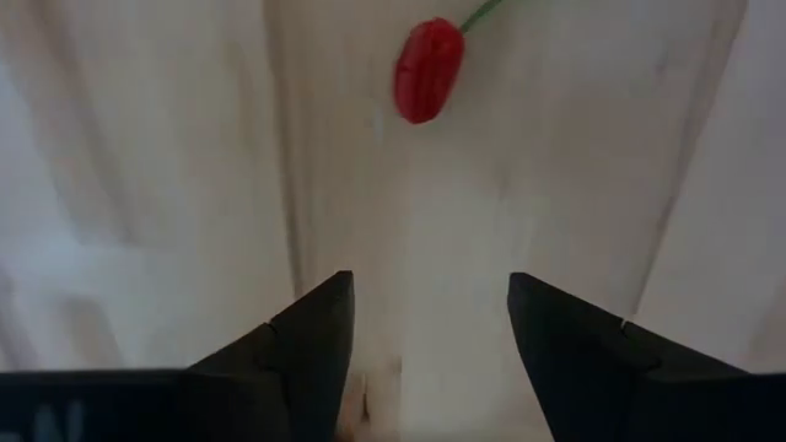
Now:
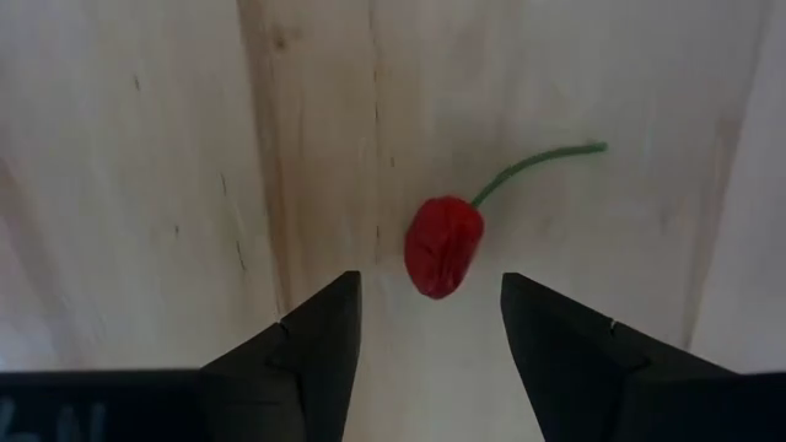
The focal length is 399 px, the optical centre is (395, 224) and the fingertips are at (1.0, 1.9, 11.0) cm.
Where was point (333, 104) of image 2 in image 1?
out of view
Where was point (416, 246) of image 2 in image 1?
[401, 71]
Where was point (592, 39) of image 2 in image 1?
out of view
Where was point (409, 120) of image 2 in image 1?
out of view
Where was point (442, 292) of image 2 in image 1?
[420, 117]
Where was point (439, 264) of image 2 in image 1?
[416, 79]
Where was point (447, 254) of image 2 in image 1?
[424, 70]
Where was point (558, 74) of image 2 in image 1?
out of view
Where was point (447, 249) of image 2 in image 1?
[424, 64]
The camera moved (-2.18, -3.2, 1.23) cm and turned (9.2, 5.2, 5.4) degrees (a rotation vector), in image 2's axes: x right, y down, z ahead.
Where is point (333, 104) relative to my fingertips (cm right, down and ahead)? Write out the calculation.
Match in image 1: out of view, so can't triangulate
Depth by eye: about 11.1 cm
Right of the camera = (x - centre x) * depth / focal length = (333 - 395) * 11.1 / 399 = -1.7 cm
Down from the camera = (y - centre y) * depth / focal length = (104 - 224) * 11.1 / 399 = -3.3 cm
Offset = (right, down, depth) - fingertips = (-1.7, -3.3, 11.1) - (1.0, 1.9, 11.0) = (-2.7, -5.2, 0.1) cm
Between the fingers? no
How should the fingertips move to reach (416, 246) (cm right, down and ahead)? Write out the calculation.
Match in image 1: (401, 71)
Lens distortion: small
With the camera's turn undone = (401, 71) rotated by (-9.2, -5.2, -5.4) degrees = (354, 142)
Parallax in y = 142 - 246 = -104 px
Pixels from centre = 142 - 224 = -82 px
Depth = (focal length * move down - pixels from centre * move ahead) / parallax = (399 * (-3.2) - (-82) * 1.23) / (-104) = (-1276.8 - (-100.86)) / (-104) = -1175.94 / (-104) = 11.3 cm
Right of the camera = (x - centre x) * depth / focal length = (416 - 395) * 11.3 / 399 = 0.6 cm
Down from the camera = (y - centre y) * depth / focal length = (246 - 224) * 11.3 / 399 = 0.6 cm
Offset = (right, down, depth) - fingertips = (0.6, 0.6, 11.3) - (1.0, 1.9, 11.0) = (-0.4, -1.3, 0.3) cm
Between the fingers? maybe
